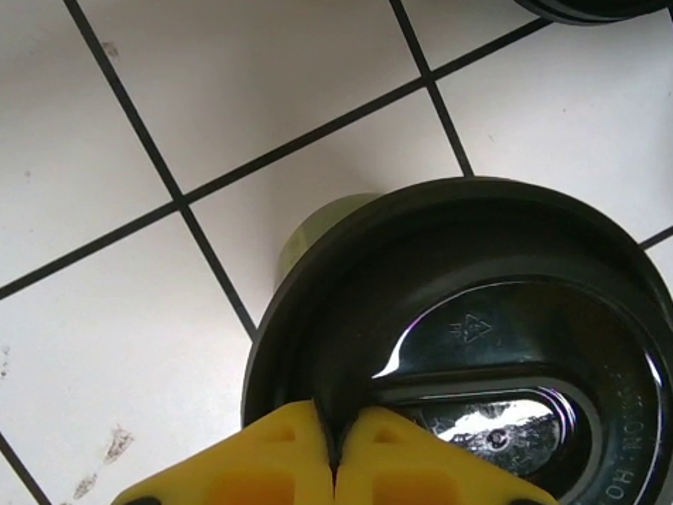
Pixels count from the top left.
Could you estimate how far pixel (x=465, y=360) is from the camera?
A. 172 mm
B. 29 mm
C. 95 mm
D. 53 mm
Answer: C. 95 mm
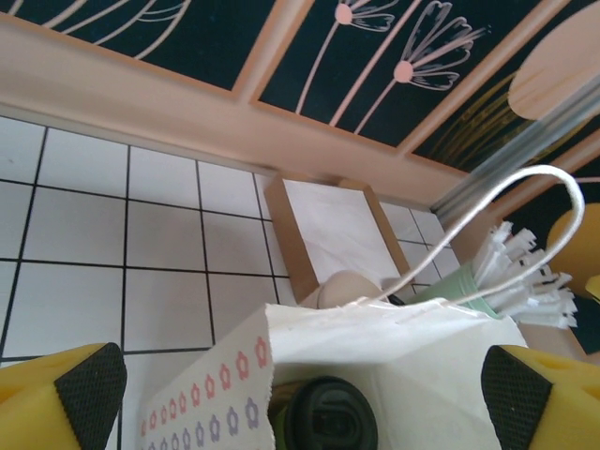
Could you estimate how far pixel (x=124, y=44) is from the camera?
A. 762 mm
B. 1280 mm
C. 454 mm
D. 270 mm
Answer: C. 454 mm
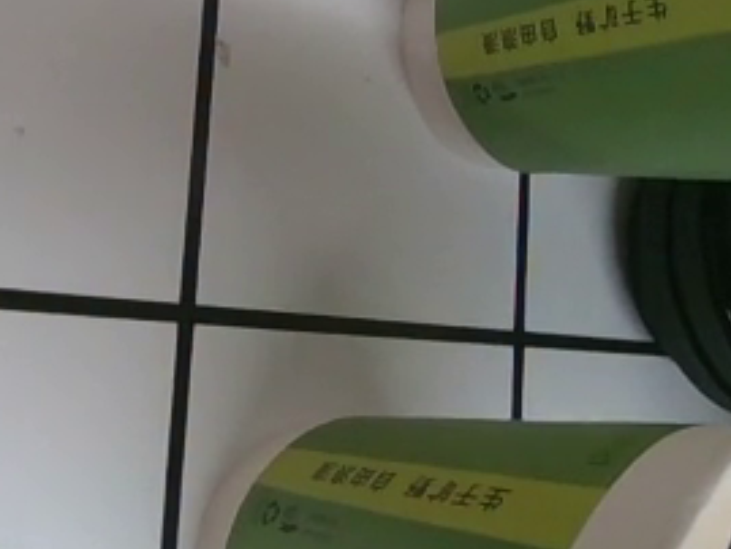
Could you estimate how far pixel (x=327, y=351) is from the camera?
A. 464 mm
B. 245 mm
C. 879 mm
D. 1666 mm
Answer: B. 245 mm
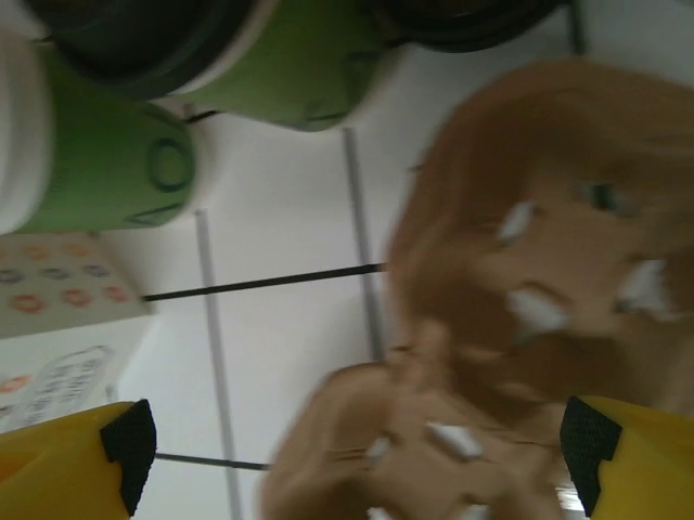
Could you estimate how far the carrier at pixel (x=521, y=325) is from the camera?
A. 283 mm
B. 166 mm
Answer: B. 166 mm
